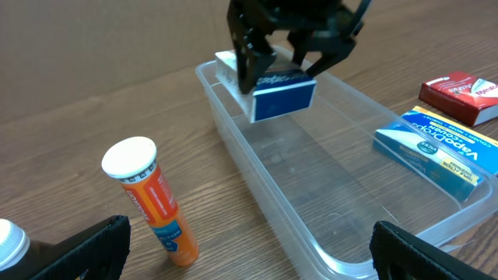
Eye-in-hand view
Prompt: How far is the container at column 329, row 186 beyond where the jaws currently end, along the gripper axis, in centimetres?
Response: 16.6 cm along the approach axis.

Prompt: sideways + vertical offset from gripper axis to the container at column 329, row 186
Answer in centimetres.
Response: Aligning the claw with the container at column 329, row 186 in the end effector's frame takes 9.1 cm to the right and 10.2 cm down.

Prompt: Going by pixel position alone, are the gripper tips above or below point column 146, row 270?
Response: The gripper tips appear above point column 146, row 270 in the picture.

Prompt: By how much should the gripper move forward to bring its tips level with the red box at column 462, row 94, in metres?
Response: It's 0.270 m.

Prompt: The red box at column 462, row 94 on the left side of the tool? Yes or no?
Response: no

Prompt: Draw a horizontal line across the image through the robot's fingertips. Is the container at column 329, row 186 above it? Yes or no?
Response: Yes.

